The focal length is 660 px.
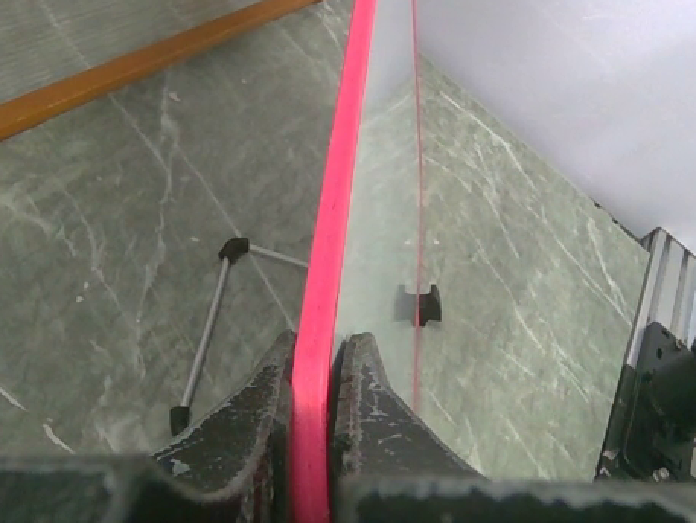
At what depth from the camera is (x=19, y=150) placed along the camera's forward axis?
0.428 metres

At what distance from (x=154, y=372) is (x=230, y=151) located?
205 mm

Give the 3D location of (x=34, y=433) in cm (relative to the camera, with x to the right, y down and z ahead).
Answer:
(-16.1, 8.8, 33.6)

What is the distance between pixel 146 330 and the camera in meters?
0.400

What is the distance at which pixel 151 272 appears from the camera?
42.5 centimetres

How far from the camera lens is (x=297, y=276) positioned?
0.485m

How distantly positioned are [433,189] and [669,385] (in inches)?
10.74

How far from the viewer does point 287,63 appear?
63.0 centimetres

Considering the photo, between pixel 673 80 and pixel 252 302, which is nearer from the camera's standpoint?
pixel 252 302

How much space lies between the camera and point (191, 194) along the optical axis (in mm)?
478

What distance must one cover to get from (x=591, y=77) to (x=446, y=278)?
359mm

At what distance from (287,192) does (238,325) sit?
13.7cm

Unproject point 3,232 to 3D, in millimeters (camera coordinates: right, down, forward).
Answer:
(-204, -17, 391)

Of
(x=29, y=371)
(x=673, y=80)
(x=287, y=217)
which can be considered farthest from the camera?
(x=673, y=80)

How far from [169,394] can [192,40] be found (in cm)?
30.9

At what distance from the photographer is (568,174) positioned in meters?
0.832

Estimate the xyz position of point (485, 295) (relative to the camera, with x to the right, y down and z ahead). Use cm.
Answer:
(12.0, 2.9, 57.4)

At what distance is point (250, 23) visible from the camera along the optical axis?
614 mm

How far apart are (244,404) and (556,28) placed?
2.474ft

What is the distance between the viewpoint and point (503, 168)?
71.3 cm

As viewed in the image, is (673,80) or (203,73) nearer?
(203,73)

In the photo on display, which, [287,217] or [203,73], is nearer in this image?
[287,217]

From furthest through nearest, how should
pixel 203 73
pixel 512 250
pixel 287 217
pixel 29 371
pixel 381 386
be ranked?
1. pixel 512 250
2. pixel 203 73
3. pixel 287 217
4. pixel 29 371
5. pixel 381 386
